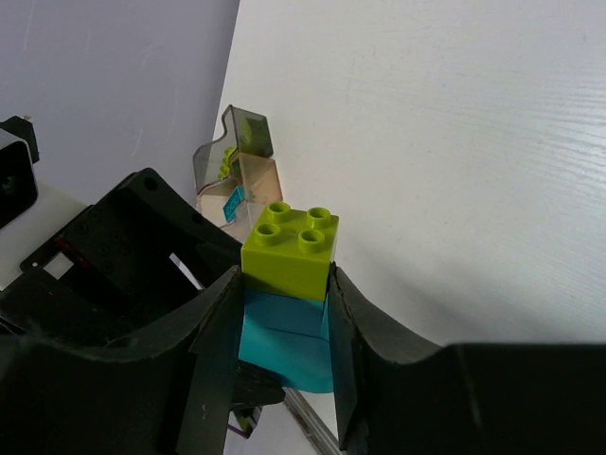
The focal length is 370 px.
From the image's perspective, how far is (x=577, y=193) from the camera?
0.264 metres

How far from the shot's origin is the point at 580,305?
0.852 feet

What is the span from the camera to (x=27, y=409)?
0.035 metres

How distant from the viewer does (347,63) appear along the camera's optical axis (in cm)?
45.7

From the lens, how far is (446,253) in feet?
1.128

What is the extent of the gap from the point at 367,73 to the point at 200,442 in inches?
16.89

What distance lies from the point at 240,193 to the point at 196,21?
363 mm

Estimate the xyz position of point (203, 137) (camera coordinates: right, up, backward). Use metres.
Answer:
(-0.215, 0.204, -0.795)

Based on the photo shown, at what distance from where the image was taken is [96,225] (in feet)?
0.617

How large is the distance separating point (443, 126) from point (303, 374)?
28.1 cm

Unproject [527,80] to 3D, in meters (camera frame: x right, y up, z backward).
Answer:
(0.179, 0.122, -0.292)

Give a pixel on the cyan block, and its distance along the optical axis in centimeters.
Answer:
(285, 342), 15.6 centimeters

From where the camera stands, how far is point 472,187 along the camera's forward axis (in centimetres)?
32.5

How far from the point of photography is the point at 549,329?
274 mm

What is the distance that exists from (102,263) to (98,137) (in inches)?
23.81

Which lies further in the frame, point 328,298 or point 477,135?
point 477,135

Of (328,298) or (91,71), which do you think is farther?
(91,71)

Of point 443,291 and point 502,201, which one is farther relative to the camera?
point 443,291

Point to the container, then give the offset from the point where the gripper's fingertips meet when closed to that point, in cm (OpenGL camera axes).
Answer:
(248, 133), offset (-7.8, 16.9, -41.9)
